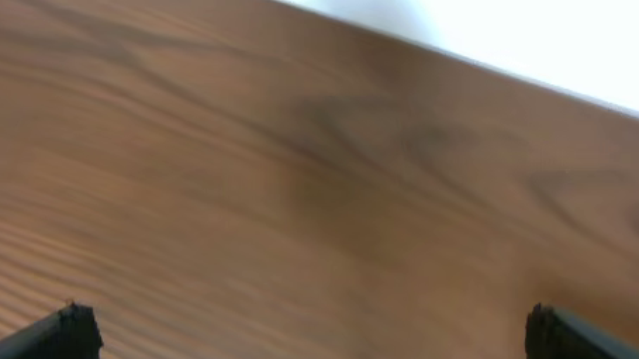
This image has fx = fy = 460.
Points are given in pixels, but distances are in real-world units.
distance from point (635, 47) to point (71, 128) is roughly 453 mm
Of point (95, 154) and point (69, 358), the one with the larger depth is point (95, 154).
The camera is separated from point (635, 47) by 350 mm.
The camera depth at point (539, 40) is 375 mm.
